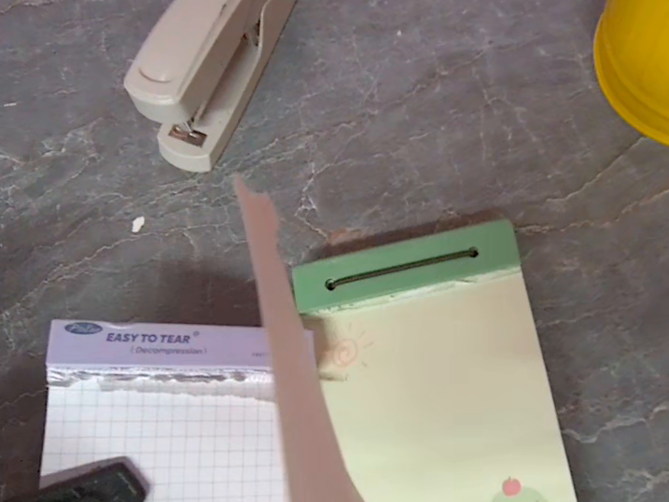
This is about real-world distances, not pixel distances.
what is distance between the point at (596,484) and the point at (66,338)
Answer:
Estimated: 21.1 centimetres.
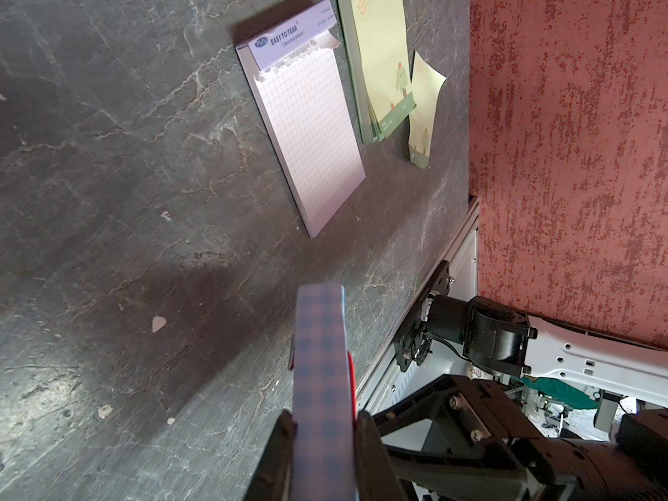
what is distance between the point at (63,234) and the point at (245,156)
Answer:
Estimated: 11.0 centimetres.
